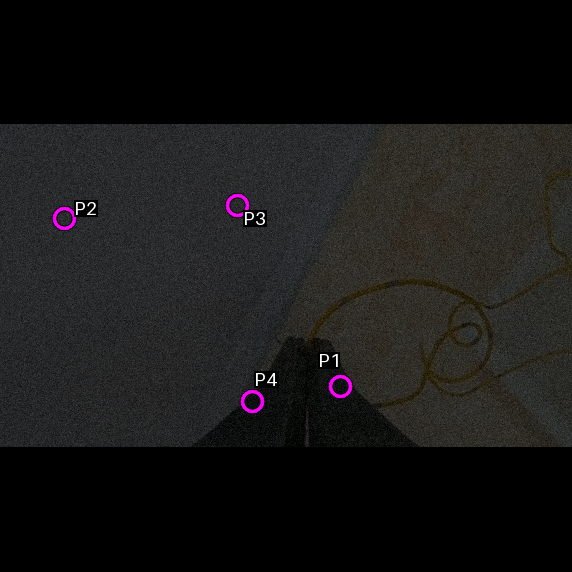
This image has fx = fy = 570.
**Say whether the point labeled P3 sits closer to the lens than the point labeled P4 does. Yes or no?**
No.

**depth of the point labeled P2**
It's 45.8cm away.

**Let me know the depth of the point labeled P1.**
Roughly 10.7cm.

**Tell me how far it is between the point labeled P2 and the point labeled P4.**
The distance is about 40.2cm.

